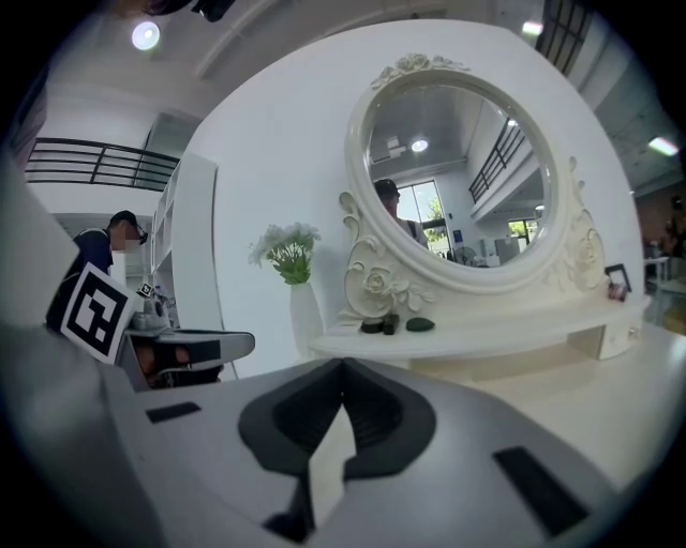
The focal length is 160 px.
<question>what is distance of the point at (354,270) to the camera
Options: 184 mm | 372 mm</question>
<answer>372 mm</answer>
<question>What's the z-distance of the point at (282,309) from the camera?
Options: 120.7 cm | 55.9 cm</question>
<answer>55.9 cm</answer>
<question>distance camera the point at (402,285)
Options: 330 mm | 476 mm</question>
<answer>330 mm</answer>
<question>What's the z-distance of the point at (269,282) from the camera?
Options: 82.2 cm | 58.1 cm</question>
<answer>58.1 cm</answer>
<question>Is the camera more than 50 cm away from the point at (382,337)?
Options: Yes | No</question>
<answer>No</answer>
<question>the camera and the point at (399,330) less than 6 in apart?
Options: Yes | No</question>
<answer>No</answer>
